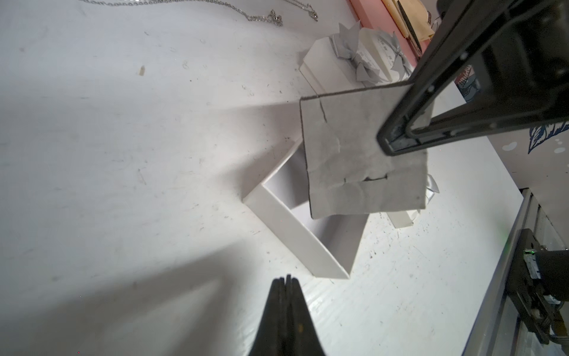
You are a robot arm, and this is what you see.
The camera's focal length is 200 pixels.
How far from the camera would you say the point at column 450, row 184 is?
It's 29.7 cm away.
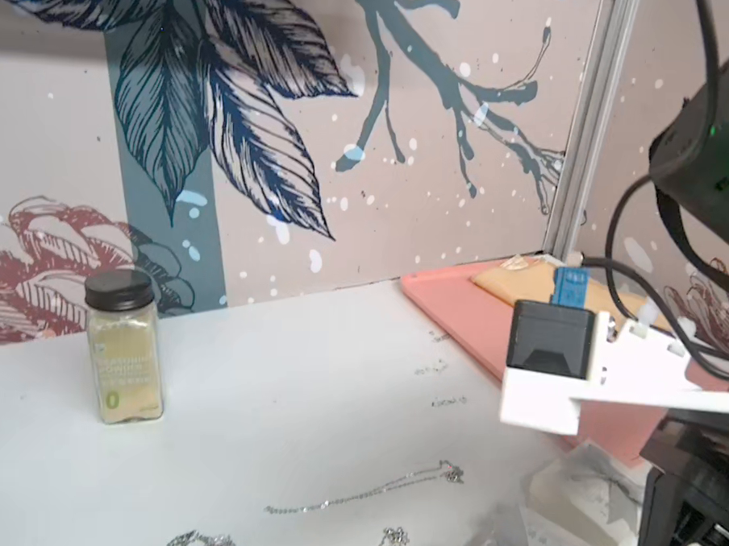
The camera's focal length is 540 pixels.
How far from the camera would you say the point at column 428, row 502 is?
It's 39.2 cm away.
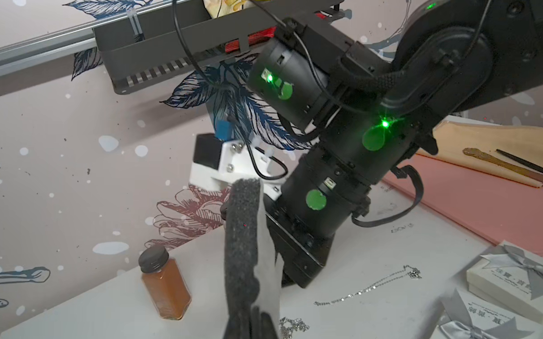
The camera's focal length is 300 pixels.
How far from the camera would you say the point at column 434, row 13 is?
It's 17.1 cm away.
